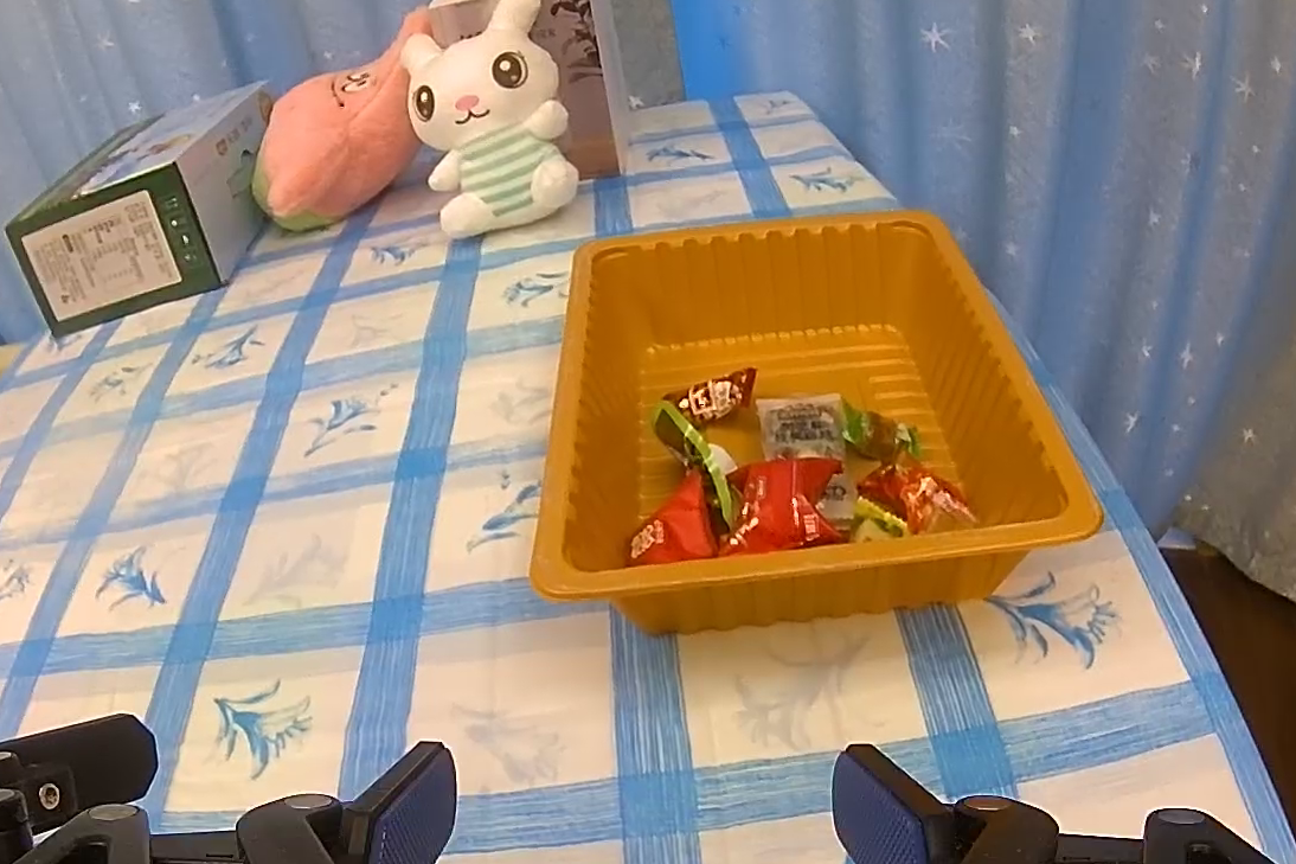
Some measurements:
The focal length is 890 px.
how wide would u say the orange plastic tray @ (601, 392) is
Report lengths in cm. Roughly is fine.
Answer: 22 cm
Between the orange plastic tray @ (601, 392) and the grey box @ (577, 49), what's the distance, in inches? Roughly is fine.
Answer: 15 in
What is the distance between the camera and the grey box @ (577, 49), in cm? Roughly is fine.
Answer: 64 cm
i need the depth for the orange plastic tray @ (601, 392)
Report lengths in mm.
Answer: 435 mm
